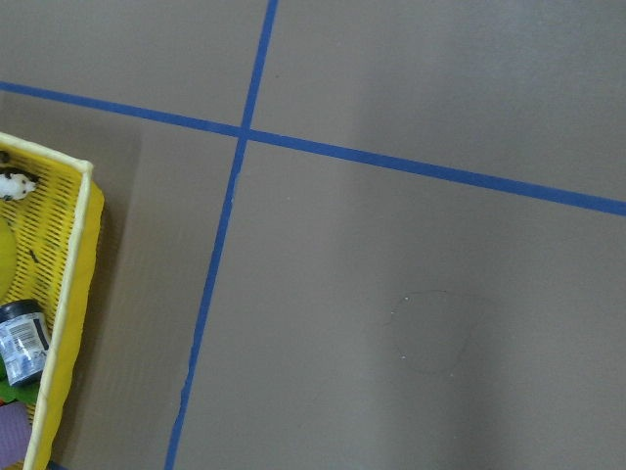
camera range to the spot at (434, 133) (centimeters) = 36.5
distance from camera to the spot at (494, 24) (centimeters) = 35.1
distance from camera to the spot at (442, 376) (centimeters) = 36.4
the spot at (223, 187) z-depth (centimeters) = 42.7
